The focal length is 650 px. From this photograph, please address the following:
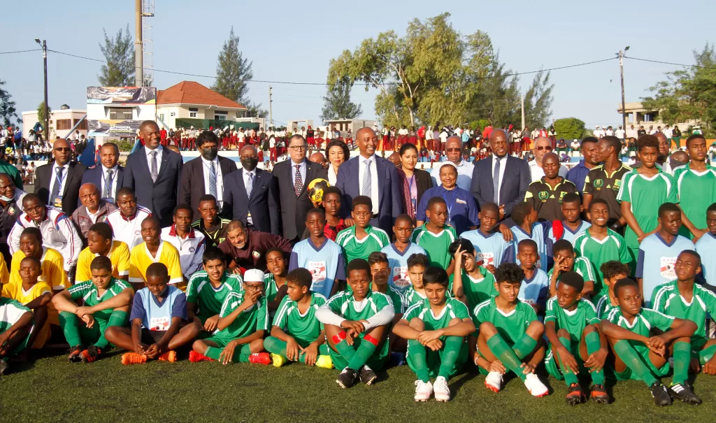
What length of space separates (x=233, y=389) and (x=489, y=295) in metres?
2.46

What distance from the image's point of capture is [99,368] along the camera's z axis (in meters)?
5.58

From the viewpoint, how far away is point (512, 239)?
6.29 meters

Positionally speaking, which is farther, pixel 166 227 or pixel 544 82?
pixel 544 82

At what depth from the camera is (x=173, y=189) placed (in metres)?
7.80

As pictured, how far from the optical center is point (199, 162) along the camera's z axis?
7.66 metres

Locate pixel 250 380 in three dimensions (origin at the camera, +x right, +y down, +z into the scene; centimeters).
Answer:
(-87, 137, 527)

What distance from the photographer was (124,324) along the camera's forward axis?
5.94m

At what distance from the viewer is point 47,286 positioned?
6168 mm

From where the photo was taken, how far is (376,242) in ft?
21.2

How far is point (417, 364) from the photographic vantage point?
501 cm

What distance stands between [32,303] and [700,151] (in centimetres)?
667

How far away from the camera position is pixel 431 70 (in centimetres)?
4431

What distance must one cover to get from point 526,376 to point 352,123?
44.3 m

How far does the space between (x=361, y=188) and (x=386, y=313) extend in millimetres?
2191

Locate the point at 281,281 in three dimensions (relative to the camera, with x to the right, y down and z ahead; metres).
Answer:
(-0.75, 0.68, 6.36)

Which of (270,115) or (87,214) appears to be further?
(270,115)

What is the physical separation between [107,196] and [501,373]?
5068 mm

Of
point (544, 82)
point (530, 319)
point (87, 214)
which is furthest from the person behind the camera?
point (544, 82)

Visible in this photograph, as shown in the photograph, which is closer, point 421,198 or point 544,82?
point 421,198

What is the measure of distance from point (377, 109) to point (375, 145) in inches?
1510

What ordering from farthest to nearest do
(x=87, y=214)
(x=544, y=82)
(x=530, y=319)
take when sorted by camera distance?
(x=544, y=82) → (x=87, y=214) → (x=530, y=319)

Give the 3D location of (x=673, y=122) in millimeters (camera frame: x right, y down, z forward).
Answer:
(20307, -5712, 41750)
